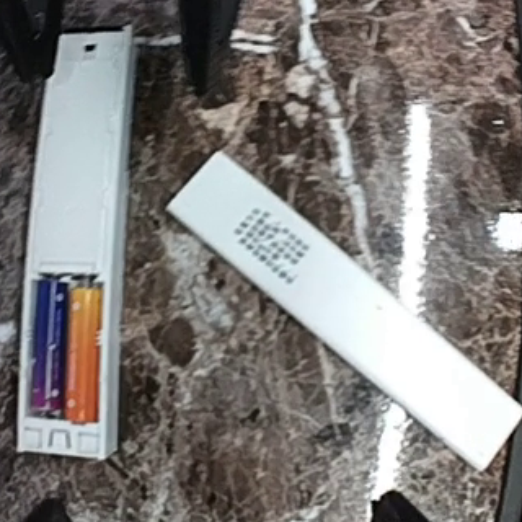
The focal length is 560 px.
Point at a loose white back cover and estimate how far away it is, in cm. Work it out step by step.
Pixel: (346, 307)
Edges: (322, 342), (374, 279)
Span in pixels = √((374 − 322)² + (342 − 279)²) = 82 px
Actual span ≈ 2.8 cm
Distance from the camera = focal length × actual span / span in pixels = 560 × 2.8 / 82 = 19.1 cm
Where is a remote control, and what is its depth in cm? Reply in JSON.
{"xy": [80, 185], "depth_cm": 18.1}
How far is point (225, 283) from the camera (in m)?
0.20
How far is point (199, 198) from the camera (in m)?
0.20
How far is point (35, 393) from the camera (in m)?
0.17
